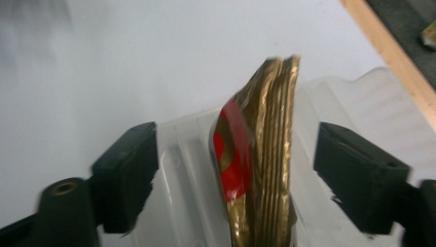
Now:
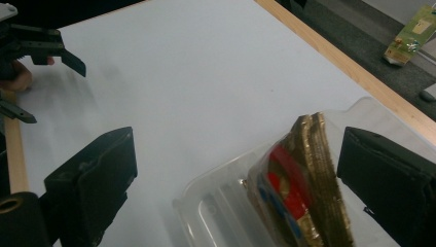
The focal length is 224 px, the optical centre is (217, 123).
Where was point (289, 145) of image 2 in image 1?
[243, 100]
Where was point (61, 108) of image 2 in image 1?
[29, 19]
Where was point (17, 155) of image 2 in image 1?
out of view
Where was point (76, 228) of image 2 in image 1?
on the gripper
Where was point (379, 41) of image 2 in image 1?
[422, 16]
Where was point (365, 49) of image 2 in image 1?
[402, 23]
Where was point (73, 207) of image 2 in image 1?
on the gripper
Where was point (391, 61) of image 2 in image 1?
[427, 42]
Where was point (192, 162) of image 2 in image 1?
[166, 107]
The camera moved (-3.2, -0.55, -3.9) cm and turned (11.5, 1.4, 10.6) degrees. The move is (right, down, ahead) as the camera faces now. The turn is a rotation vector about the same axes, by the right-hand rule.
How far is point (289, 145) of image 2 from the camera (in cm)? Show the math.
Match in image 1: (243, 100)
Lens distortion: small
With the camera's turn undone = (243, 100) rotated by (-11.5, -1.4, -10.6) degrees = (237, 141)
Shift in x = 237 − 289 = -52 px
Pixels from centre = 237 − 217 = 20 px
Depth = (focal length × move right − pixels from centre × move ahead) / shift = (224 × (-3.2) − 20 × (-3.9)) / (-52) = (-716.8 − (-78)) / (-52) = -638.8 / (-52) = 12.3 cm
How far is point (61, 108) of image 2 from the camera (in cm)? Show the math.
Match in image 1: (29, 19)
Lens distortion: small
With the camera's turn undone = (29, 19) rotated by (-11.5, -1.4, -10.6) degrees = (19, 102)
Shift in x = 19 − 61 = -42 px
Pixels from centre = 19 − 217 = -198 px
Depth = (focal length × move right − pixels from centre × move ahead) / shift = (224 × (-3.2) − (-198) × (-3.9)) / (-42) = (-716.8 − 772.2) / (-42) = -1489 / (-42) = 35.5 cm
